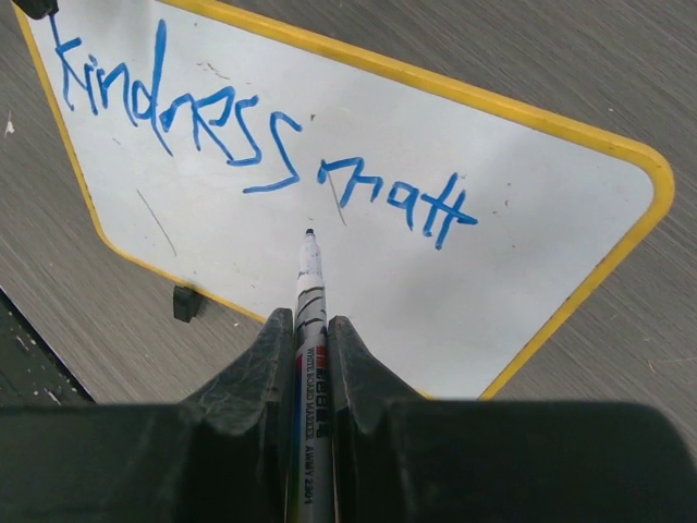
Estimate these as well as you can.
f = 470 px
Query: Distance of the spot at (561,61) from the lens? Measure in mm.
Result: 357 millimeters
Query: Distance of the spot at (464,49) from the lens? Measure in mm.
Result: 364 millimeters
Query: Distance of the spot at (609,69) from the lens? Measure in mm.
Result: 353 millimeters
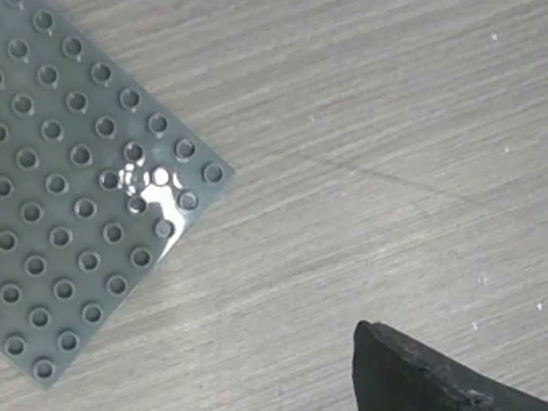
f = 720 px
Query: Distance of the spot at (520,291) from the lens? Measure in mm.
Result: 367 millimeters
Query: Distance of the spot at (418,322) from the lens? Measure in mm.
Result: 353 millimeters
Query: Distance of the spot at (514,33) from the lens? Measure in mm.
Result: 362 millimeters
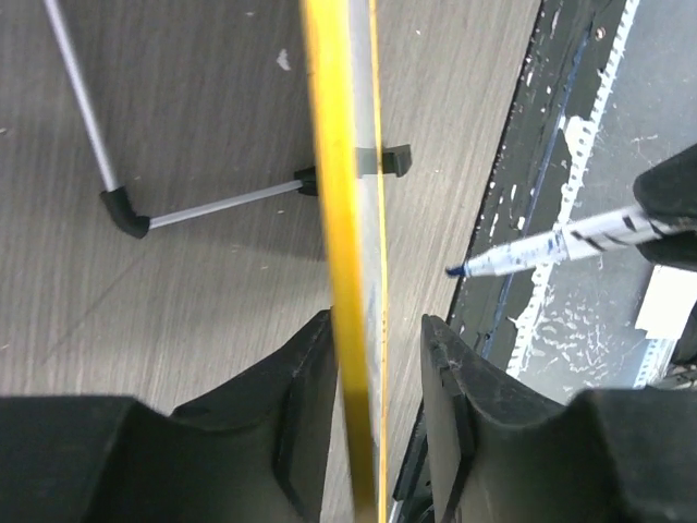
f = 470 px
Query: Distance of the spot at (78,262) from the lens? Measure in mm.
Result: 232 millimeters
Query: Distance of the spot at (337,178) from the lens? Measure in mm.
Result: 74 millimeters
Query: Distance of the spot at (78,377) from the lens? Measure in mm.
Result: 247 millimeters
